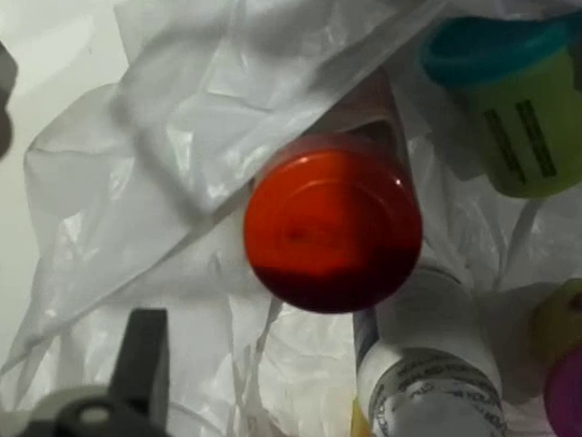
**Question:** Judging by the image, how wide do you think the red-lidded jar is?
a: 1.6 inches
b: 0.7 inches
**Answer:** a

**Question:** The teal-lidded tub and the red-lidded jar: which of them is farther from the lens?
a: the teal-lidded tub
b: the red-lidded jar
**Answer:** a

